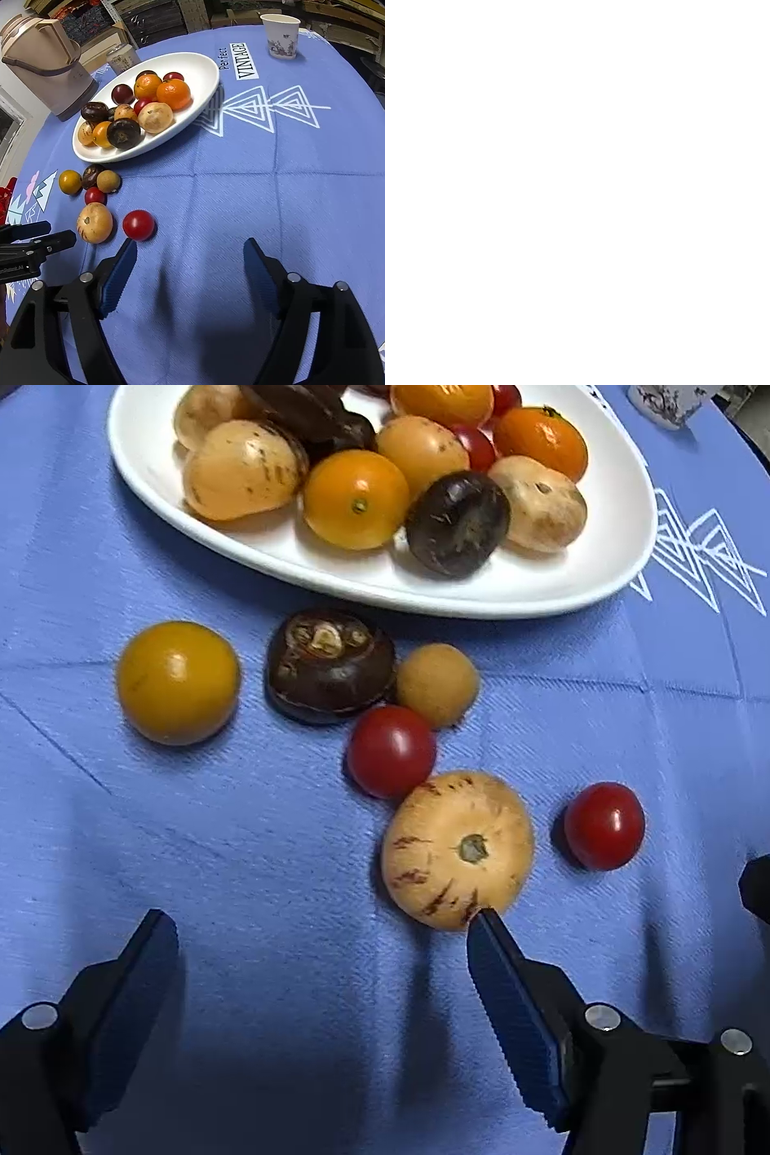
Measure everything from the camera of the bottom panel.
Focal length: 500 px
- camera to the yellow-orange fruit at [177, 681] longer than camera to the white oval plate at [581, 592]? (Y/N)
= N.
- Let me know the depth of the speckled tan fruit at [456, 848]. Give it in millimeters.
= 133
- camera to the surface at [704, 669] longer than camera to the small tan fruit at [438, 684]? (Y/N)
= Y.
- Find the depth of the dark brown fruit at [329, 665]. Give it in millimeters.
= 147
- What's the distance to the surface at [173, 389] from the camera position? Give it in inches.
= 6.8
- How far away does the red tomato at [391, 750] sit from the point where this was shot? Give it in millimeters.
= 145
